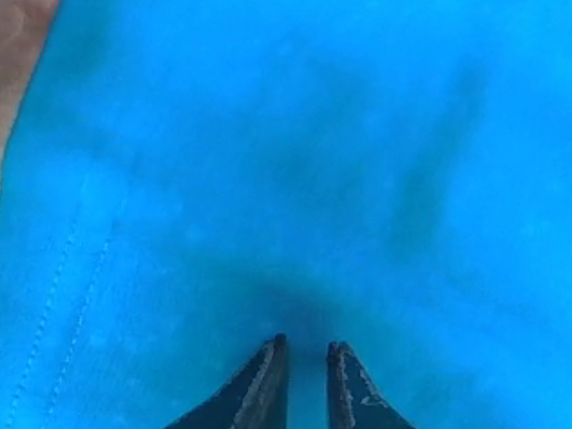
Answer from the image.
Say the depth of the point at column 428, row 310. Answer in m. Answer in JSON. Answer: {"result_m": 0.155}
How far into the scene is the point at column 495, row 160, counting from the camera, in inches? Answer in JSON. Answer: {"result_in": 6.0}
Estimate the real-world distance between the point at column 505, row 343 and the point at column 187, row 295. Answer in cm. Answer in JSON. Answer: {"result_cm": 7.3}
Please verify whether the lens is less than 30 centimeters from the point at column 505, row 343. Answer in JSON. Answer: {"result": true}
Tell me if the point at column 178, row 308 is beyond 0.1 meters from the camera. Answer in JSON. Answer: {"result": true}
